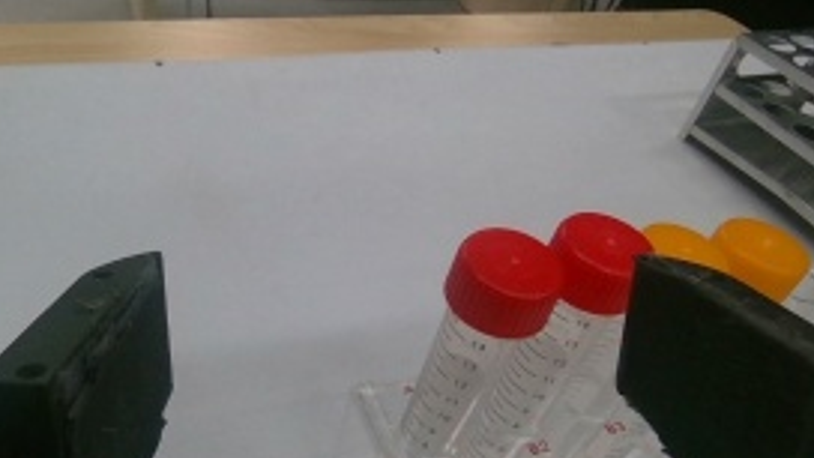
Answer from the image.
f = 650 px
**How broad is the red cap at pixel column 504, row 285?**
2.0 centimeters

